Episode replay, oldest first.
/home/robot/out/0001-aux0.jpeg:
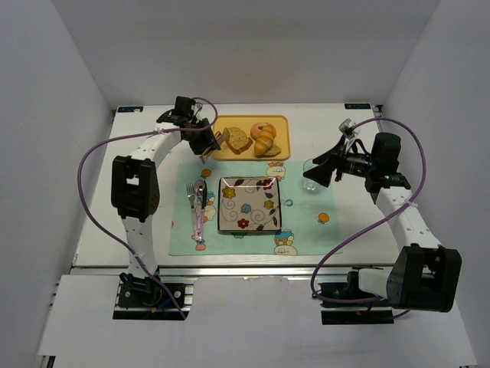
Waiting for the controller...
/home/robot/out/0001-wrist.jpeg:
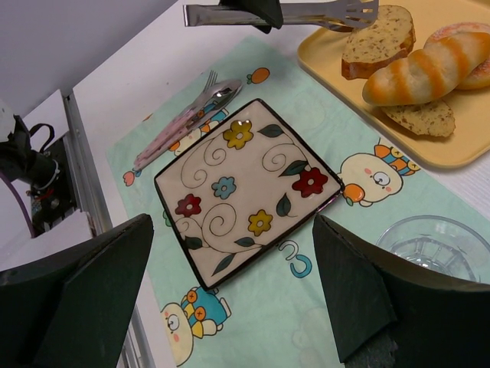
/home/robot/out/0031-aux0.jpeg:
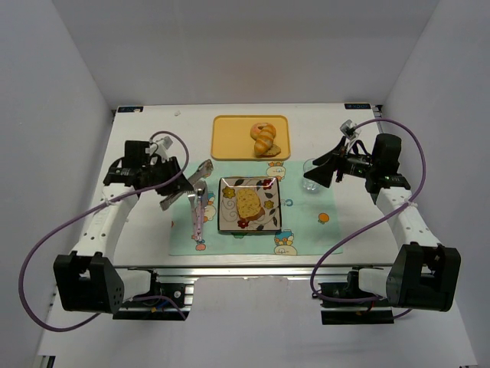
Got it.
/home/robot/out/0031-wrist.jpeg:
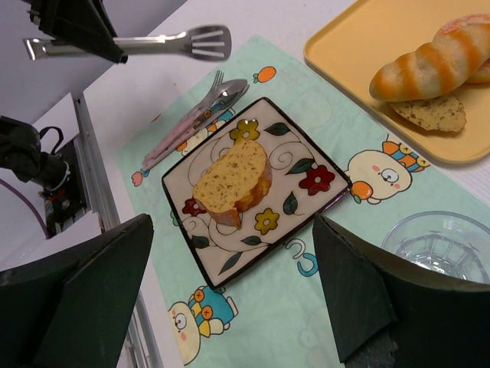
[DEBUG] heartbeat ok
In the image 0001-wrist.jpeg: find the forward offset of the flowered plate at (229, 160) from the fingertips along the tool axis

22.7 cm.

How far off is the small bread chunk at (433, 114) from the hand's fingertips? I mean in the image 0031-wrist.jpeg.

My estimate: 29.9 cm.

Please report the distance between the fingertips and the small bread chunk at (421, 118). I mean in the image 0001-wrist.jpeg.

About 29.9 cm from the small bread chunk at (421, 118).

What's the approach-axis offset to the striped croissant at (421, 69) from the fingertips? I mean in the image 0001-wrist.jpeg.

Close to 21.8 cm.

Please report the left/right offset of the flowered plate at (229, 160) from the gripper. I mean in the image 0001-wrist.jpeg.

Maybe 1.7 cm left.

